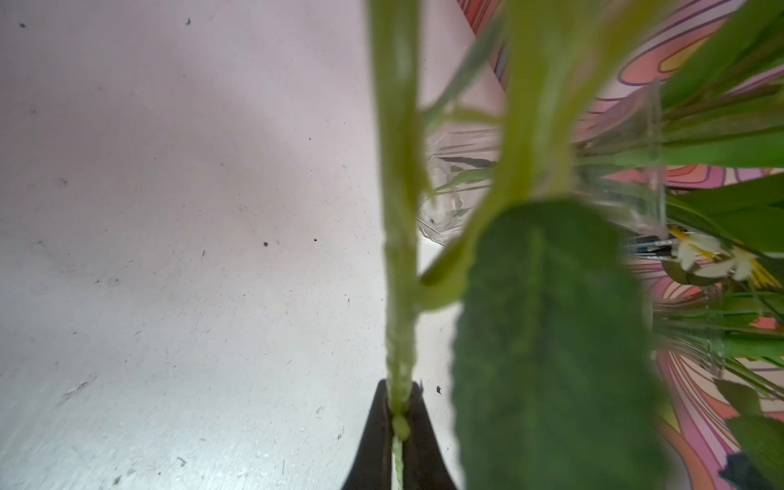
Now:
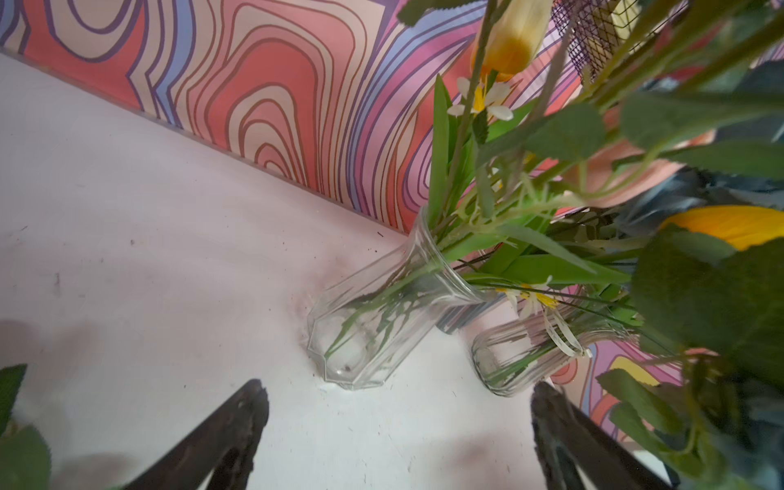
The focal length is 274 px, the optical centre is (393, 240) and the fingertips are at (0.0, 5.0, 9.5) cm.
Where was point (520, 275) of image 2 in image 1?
[737, 229]
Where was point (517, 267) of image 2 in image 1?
[744, 217]
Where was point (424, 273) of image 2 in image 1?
[608, 164]
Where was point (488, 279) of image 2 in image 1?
[685, 211]
